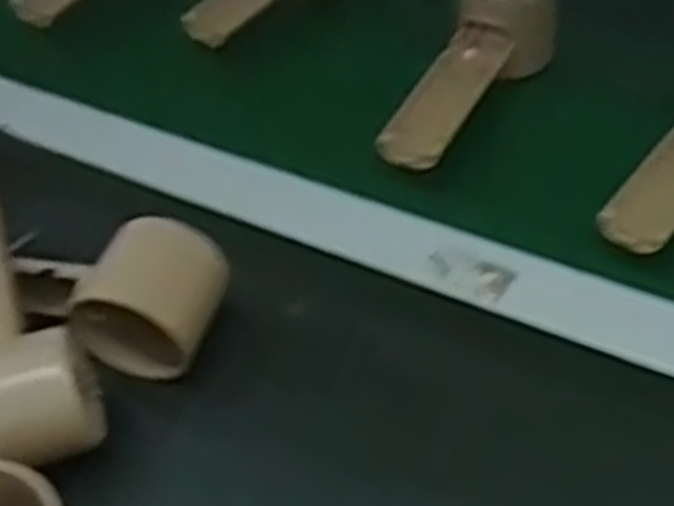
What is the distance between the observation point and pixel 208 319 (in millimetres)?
504

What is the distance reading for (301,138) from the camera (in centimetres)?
74.9

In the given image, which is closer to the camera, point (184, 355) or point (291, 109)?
point (184, 355)

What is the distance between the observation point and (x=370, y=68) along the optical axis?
2.437 ft

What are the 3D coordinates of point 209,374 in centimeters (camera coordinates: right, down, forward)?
(-6.0, 5.7, 51.3)

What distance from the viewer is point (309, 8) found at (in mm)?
731

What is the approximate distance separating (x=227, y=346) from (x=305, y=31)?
0.29 meters

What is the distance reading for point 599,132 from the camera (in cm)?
61.4

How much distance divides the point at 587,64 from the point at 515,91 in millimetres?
48

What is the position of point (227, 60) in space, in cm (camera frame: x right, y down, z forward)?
(-7.2, -12.7, 73.3)

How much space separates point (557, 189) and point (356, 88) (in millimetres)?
182

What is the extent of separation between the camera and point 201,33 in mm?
654

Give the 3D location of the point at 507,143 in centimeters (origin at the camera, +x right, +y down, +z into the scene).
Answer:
(10.4, -6.6, 65.0)

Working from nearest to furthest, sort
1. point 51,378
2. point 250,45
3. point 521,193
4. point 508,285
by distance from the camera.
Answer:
point 51,378 < point 508,285 < point 521,193 < point 250,45

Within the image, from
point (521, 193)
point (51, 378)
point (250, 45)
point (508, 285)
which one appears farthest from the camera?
point (250, 45)

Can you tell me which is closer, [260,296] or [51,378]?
[51,378]

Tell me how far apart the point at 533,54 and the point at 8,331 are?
0.33 meters

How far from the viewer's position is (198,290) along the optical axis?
1.656ft

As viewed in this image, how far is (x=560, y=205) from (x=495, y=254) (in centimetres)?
10.2

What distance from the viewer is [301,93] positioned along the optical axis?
744mm

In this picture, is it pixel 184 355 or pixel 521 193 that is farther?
pixel 521 193

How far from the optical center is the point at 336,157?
752 mm

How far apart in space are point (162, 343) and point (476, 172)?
0.25m
